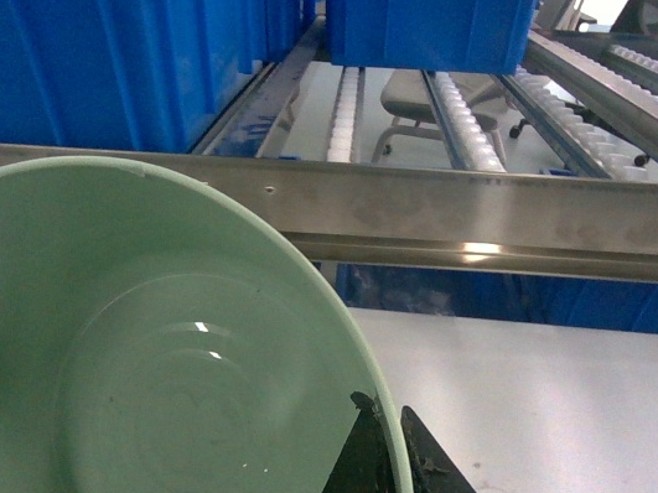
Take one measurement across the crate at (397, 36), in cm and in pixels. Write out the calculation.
Actual span ≈ 32.4 cm
Endpoints: (327, 36), (526, 36)
Span in pixels = 526 − 327 = 199 px
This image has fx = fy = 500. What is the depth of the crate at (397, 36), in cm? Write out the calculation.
Depth = focal length × actual span ÷ span in pixels = 500 × 32.4 ÷ 199 = 81.4 cm
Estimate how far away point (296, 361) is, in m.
0.114
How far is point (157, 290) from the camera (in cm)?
12.2
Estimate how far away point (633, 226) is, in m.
0.444
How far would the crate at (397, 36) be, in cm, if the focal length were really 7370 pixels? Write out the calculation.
Depth = focal length × actual span ÷ span in pixels = 7370 × 32.4 ÷ 199 = 1199.9 cm
